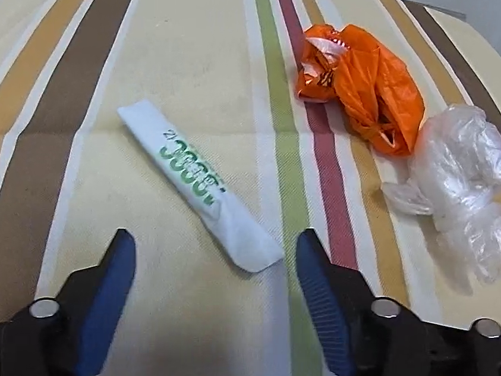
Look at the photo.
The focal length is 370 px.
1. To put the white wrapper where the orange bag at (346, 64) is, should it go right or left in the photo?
right
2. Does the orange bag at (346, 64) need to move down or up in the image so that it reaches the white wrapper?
down
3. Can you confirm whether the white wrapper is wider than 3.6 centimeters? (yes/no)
No.
